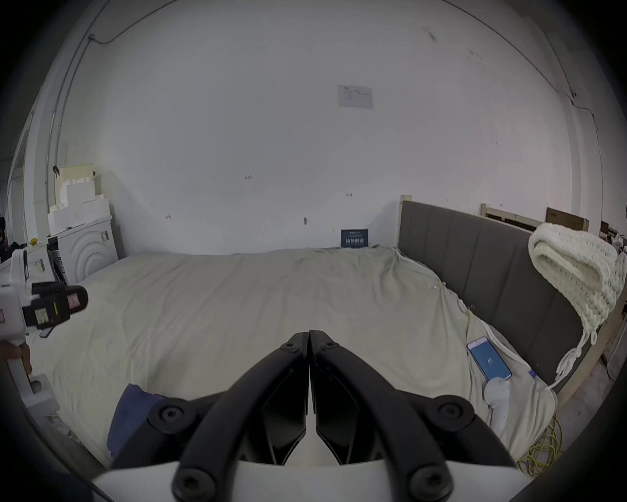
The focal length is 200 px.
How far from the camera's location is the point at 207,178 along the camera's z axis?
1074 millimetres

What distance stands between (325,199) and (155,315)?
41.03 inches

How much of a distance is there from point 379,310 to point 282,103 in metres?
1.205

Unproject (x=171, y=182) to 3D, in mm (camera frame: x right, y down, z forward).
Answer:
(-971, -467, 1061)

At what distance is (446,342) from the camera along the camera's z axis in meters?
0.398

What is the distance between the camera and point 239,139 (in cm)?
101.1

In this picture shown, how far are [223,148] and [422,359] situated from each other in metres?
1.371

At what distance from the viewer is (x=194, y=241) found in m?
1.192

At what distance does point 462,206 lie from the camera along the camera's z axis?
3.846ft

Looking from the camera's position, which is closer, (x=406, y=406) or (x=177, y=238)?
(x=406, y=406)

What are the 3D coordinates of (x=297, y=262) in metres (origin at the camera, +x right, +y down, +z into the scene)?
(-0.081, 0.059, 0.978)

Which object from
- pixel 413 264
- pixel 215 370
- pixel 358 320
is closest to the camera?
pixel 215 370

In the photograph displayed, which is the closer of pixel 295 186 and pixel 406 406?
pixel 406 406

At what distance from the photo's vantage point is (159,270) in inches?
34.30

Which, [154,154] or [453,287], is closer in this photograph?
[453,287]

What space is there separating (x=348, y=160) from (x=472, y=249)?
2.785 feet

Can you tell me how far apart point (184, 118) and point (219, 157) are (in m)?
0.436

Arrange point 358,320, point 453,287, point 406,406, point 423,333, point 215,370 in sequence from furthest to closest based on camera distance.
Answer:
point 453,287
point 358,320
point 423,333
point 215,370
point 406,406

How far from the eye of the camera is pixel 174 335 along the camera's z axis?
1.467 feet

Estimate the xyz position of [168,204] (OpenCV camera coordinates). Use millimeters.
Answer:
(-1019, -321, 1108)

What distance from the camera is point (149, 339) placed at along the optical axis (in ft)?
1.334

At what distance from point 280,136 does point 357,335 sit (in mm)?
1094

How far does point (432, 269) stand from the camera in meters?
0.744
